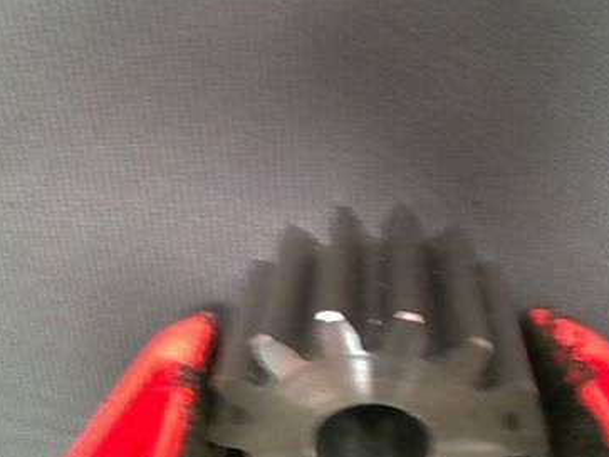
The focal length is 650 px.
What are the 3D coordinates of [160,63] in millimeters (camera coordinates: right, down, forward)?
(-19, -21, 83)

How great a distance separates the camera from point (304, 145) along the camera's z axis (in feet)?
0.29

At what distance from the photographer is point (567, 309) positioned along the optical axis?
9.6 cm

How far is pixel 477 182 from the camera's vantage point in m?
0.09

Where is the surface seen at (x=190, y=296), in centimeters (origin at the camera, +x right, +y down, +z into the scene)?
(-1.8, 1.0, 10.2)

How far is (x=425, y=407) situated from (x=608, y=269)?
3.7 centimetres

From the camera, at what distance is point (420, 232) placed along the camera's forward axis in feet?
0.30

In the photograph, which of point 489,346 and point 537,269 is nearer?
point 489,346

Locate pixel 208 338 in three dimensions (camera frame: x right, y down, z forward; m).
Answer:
(-0.013, 0.015, 0.088)

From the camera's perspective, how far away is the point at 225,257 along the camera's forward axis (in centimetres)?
9.8

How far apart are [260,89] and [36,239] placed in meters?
0.04

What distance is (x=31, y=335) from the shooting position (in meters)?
0.11

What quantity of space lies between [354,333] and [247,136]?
1.24 inches

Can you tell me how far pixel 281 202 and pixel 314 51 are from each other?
0.073 feet

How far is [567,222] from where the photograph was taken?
89 millimetres

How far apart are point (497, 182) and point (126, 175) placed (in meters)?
0.05

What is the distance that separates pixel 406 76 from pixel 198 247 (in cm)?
4.0

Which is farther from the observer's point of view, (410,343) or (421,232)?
(421,232)

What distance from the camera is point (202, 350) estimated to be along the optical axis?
3.26 inches

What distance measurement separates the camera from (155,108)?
0.09 meters
